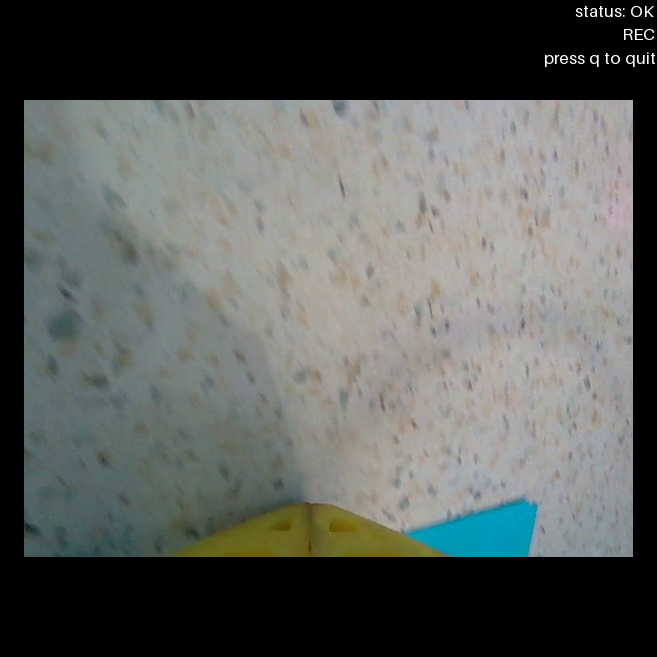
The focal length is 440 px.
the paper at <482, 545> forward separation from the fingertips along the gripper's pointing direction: 1.0 inches
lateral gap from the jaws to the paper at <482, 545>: 2.1 inches right
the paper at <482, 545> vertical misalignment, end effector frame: 1.3 inches down
